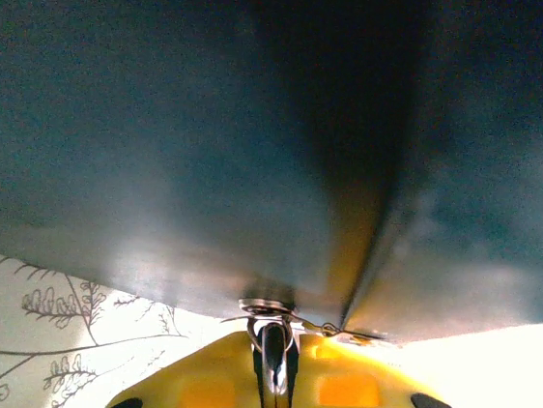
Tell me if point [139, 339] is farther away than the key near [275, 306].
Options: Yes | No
Yes
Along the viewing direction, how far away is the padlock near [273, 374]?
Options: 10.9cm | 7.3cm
7.3cm
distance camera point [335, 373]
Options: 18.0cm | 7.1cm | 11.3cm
7.1cm
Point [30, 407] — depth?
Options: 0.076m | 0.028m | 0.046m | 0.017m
0.076m
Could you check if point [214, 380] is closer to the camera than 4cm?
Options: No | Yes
No
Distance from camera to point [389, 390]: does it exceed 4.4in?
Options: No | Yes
No
